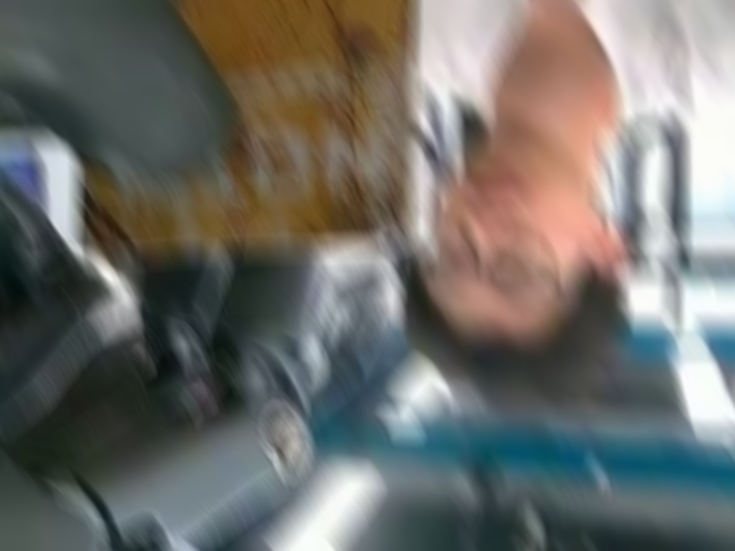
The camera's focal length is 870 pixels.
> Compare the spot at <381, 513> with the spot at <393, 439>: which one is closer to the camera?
spot at <381, 513>
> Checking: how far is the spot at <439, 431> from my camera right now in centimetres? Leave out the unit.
465
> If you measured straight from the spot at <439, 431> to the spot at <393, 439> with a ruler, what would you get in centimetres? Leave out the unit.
28
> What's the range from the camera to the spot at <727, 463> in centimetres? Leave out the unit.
417
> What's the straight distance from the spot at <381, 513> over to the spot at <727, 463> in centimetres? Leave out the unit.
156
